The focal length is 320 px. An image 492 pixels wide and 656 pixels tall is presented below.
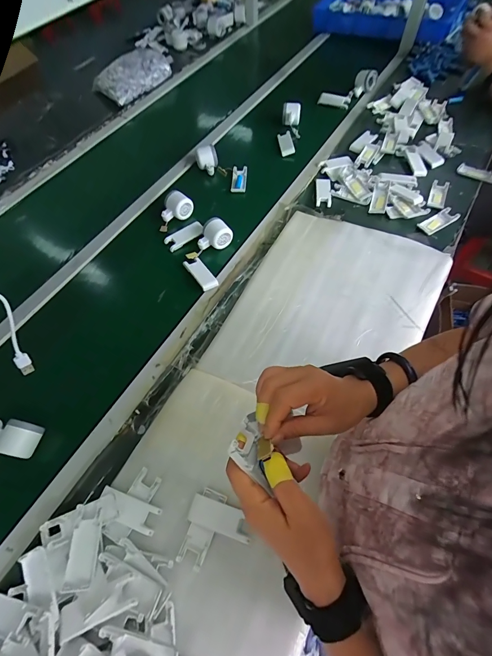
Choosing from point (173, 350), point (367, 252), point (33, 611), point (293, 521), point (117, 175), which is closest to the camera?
point (293, 521)

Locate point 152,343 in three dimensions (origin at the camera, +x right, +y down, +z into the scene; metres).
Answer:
(-0.241, 0.040, 0.817)

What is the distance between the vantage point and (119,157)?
3.400 ft

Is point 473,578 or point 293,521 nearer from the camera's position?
point 473,578

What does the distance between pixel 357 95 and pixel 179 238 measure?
2.938 feet

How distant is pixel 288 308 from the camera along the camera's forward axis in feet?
2.254

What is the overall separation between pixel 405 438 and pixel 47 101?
1556 mm

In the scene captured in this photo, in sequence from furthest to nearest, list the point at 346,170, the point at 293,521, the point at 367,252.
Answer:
1. the point at 346,170
2. the point at 367,252
3. the point at 293,521

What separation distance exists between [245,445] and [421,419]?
6.42 inches

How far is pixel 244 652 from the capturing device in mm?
427

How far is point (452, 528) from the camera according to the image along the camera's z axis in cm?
21.2

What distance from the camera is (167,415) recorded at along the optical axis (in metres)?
0.571

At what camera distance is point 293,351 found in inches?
25.54

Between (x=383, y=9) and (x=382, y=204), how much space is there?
1226 millimetres

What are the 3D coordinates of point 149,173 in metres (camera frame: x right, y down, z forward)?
(-0.324, -0.519, 1.070)

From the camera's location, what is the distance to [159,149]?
1061 mm

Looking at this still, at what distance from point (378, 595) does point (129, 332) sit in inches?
28.42

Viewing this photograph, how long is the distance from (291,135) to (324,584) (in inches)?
42.72

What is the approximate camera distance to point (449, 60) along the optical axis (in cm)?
129.7

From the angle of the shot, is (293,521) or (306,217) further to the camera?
(306,217)

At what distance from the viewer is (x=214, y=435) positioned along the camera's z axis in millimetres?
560

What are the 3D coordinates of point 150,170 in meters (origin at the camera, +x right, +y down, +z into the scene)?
(-0.319, -0.527, 1.068)

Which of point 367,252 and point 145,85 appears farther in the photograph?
point 145,85
